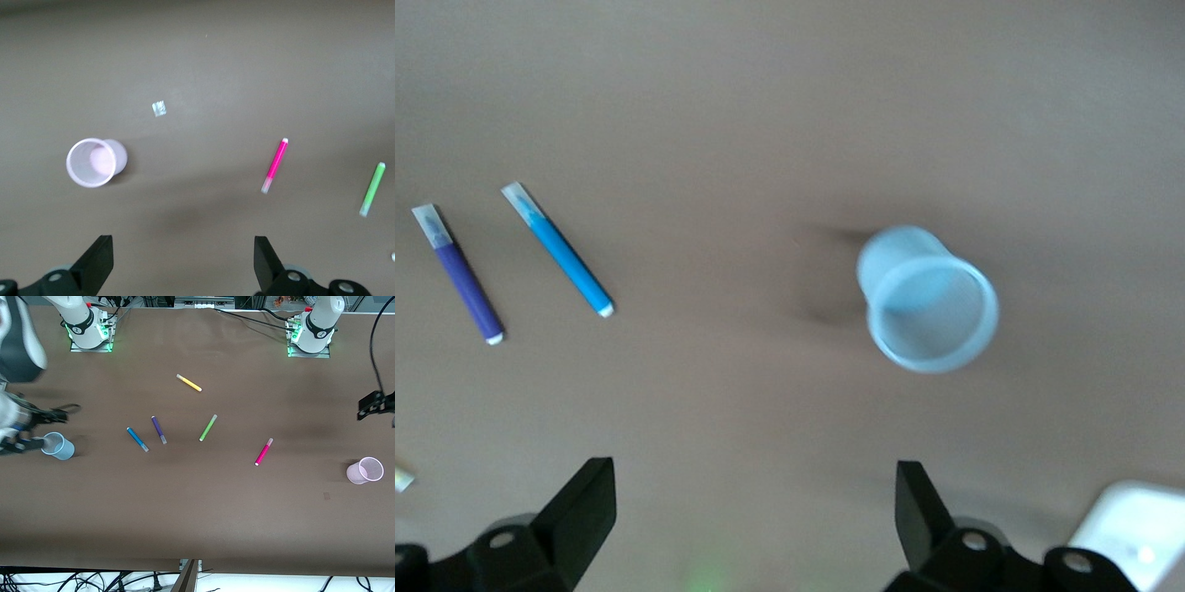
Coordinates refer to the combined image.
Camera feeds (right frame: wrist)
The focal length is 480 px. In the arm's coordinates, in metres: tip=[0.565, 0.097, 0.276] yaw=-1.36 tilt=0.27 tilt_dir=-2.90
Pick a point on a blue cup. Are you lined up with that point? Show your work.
Blue cup: at (928, 303)
Where the gripper would land: (774, 248)
Offset right in the picture ~ 0.140 m
Offset up in the picture ~ -0.053 m
Picture right, in the arm's axes = (cos(yaw), sin(yaw)) = (cos(-1.36), sin(-1.36)) = (0.209, -0.978)
Picture up, in the arm's axes = (-sin(yaw), cos(yaw)) = (0.978, 0.209)
Move = offset right * picture right + offset up * picture up = 0.140 * (0.209, -0.978) + (-0.053) * (0.978, 0.209) = (-0.023, -0.148) m
Goal = tip + move = (0.565, 0.097) + (-0.023, -0.148) = (0.542, -0.051) m
Length of the move = sqrt((-0.023)**2 + (-0.148)**2) = 0.150 m
Lined up (within 0.02 m)? 0.150 >= 0.02, so no
